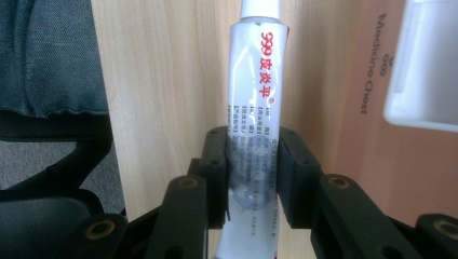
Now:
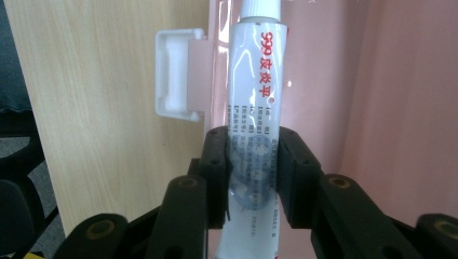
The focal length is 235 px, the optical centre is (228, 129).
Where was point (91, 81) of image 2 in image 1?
[185, 76]
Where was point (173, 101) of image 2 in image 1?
[420, 102]
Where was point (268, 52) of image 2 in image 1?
moved
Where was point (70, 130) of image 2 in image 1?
[153, 138]
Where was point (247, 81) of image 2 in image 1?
moved
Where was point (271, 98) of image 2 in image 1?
moved
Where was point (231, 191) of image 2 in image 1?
moved
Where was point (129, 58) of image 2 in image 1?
hidden
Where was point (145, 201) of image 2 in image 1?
hidden
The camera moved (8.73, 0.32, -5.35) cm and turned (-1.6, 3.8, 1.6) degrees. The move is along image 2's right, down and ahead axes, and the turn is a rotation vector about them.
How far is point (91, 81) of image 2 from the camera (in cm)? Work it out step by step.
Match in image 1: (185, 76)
Lens distortion: small
Corrected for the turn = (185, 76) rotated by (1.6, -3.8, -1.6) degrees = (167, 70)
Parallax in x = 167 − 91 = 76 px
Pixels from centre = 167 − 228 = -61 px
Depth = (focal length × move right − pixels from centre × move ahead) / parallax = (235 × 8.73 − (-61) × (-5.35)) / 76 = (2051.55 − 326.35) / 76 = 1725.2 / 76 = 22.7 cm
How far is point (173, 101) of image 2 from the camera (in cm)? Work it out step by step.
Match in image 1: (420, 102)
Lens distortion: small
Corrected for the turn = (420, 102) rotated by (1.6, -3.8, -1.6) degrees = (395, 92)
Parallax in x = 395 − 173 = 222 px
Pixels from centre = 395 − 228 = 167 px
Depth = (focal length × move right − pixels from centre × move ahead) / parallax = (235 × 8.73 − 167 × (-5.35)) / 222 = (2051.55 − (-893.45)) / 222 = 2945 / 222 = 13.3 cm
